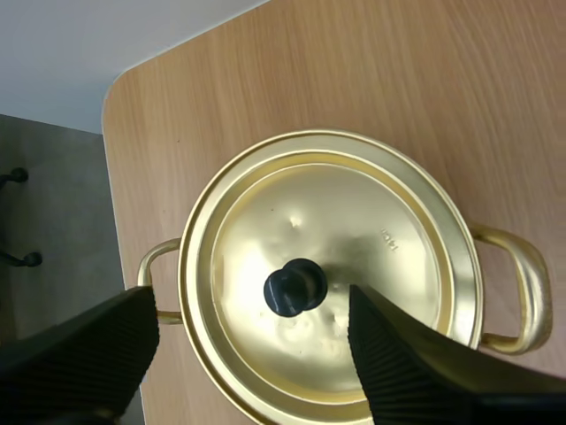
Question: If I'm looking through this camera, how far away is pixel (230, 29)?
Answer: about 0.294 m

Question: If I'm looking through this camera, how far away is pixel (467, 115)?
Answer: about 0.223 m

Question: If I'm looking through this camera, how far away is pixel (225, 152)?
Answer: about 0.296 m

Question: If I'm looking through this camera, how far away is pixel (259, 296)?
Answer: about 0.204 m

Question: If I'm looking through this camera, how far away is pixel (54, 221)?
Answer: about 1.485 m

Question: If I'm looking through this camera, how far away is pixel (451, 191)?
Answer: about 0.227 m

